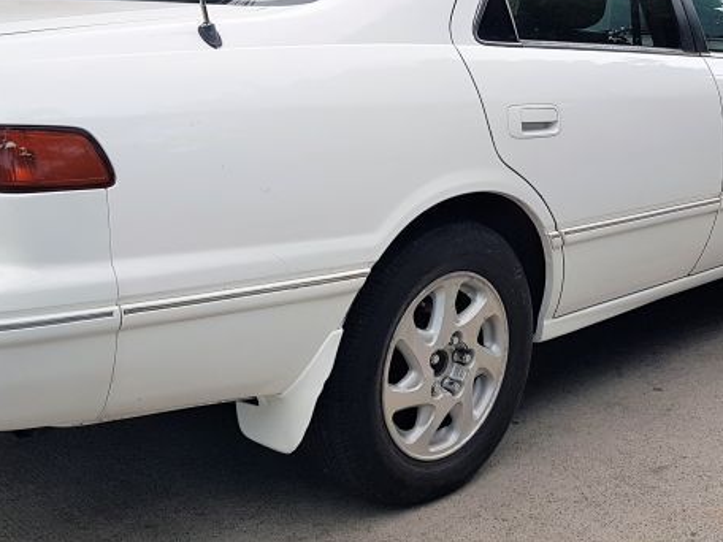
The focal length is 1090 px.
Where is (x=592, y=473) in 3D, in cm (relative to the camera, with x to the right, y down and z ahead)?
(65, 57, 315)

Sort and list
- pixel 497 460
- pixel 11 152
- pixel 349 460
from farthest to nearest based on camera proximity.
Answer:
pixel 497 460 → pixel 349 460 → pixel 11 152

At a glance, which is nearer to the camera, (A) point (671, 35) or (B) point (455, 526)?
(B) point (455, 526)

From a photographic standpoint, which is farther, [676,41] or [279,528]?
[676,41]

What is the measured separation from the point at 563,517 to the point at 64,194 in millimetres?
1588

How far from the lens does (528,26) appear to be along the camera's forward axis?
9.91 feet

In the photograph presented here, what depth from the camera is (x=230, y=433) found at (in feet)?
11.0

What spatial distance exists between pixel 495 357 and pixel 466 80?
0.76m

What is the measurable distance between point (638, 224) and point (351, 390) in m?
1.17

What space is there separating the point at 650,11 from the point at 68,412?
232cm

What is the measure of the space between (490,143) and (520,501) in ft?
3.17

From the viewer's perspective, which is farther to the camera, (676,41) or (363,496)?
(676,41)

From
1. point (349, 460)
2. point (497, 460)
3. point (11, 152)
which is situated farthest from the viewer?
point (497, 460)

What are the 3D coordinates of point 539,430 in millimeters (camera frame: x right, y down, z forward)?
(549, 489, 3436)

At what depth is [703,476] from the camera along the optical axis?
3144mm

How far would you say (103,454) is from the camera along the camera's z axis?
3191 millimetres

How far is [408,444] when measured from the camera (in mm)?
2792

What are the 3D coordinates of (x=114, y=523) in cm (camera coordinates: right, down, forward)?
(-63, 64, 281)

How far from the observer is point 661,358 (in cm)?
410

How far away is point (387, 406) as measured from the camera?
8.88ft

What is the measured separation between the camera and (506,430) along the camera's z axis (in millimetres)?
3214

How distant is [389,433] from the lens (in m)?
2.72

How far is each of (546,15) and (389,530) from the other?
58.5 inches
